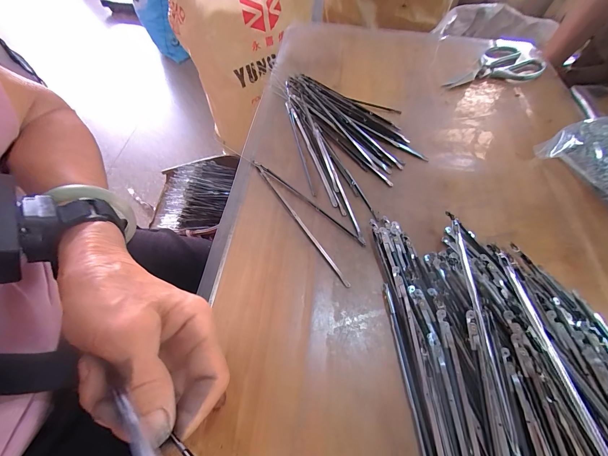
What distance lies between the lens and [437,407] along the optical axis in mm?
201

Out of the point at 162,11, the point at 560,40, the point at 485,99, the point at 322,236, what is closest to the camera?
the point at 322,236

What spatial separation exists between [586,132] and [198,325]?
0.47m

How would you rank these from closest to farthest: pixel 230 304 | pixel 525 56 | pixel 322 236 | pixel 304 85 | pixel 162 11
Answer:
pixel 230 304, pixel 322 236, pixel 304 85, pixel 525 56, pixel 162 11

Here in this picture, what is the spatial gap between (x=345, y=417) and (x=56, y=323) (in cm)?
26.5

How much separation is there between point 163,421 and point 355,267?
0.19 meters

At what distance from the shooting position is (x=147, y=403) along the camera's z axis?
0.14 metres

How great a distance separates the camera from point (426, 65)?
18.55 inches

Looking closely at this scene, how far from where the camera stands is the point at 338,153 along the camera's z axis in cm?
34.8

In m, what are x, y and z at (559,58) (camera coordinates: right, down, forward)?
(0.543, -0.360, 0.587)

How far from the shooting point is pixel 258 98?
2.668 ft

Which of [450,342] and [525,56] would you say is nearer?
[450,342]

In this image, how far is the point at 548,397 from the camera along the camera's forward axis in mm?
187

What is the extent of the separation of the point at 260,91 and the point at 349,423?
2.699 feet

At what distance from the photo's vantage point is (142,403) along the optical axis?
139mm

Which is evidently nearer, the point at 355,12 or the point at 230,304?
the point at 230,304

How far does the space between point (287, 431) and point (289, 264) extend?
132 mm

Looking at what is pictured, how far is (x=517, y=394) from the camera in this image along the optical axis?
7.50 inches

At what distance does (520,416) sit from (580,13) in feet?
2.29

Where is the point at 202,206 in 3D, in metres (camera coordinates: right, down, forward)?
(-0.329, -0.070, 0.893)

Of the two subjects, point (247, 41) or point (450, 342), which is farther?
point (247, 41)

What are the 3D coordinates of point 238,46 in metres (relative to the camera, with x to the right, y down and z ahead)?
(-0.169, -0.467, 0.710)

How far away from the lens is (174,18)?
660 millimetres
